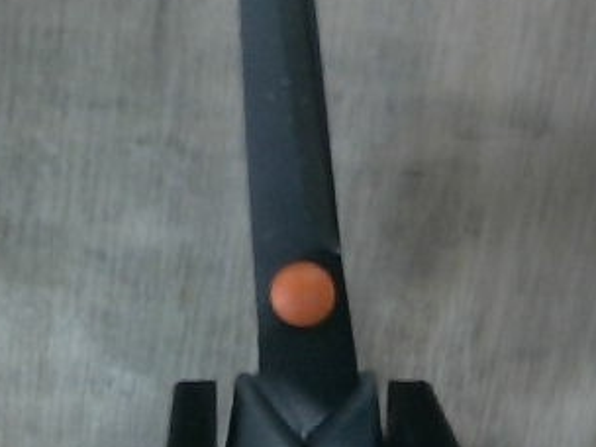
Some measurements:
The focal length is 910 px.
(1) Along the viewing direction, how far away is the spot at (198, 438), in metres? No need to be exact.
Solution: I'd estimate 0.14 metres.
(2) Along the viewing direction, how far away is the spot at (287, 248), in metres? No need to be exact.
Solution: I'd estimate 0.15 metres.
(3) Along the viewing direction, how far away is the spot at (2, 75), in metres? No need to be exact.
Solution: I'd estimate 0.15 metres.
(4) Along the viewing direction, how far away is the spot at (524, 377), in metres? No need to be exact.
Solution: I'd estimate 0.17 metres.
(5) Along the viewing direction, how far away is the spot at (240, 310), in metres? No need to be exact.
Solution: I'd estimate 0.17 metres.
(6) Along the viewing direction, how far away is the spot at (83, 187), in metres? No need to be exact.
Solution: I'd estimate 0.16 metres.
